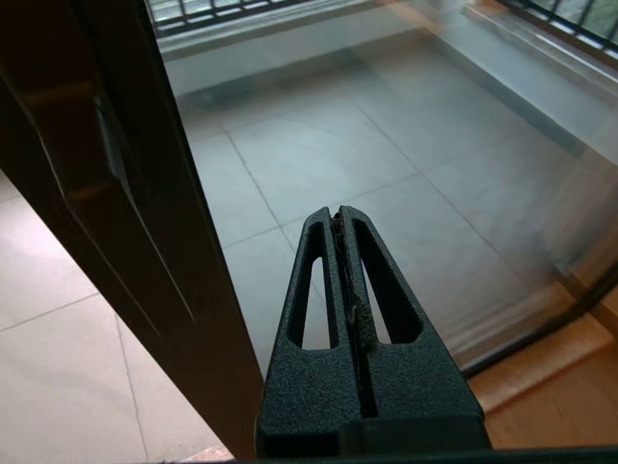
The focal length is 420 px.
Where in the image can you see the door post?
(100, 193)

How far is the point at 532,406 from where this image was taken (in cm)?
105.0

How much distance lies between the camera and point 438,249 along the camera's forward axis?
54.05 inches

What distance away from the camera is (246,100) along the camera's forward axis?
174.7 centimetres

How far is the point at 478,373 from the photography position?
42.79 inches

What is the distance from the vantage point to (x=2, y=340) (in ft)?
3.813

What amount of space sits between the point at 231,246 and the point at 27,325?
63.3 cm

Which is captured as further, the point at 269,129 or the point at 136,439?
the point at 269,129

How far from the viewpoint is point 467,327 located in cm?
119.7

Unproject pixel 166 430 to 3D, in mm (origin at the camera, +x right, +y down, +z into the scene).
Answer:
(-364, 507, 1051)

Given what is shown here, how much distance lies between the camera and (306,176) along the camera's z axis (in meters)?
1.550

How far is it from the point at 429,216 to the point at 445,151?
0.322 m

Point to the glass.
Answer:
[406, 126]

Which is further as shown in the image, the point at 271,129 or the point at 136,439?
the point at 271,129

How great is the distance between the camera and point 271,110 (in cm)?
172.6

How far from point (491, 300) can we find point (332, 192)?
0.635 metres

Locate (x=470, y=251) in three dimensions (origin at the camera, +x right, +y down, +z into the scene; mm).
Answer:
(525, 67, 1359)

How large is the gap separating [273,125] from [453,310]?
98.1 cm
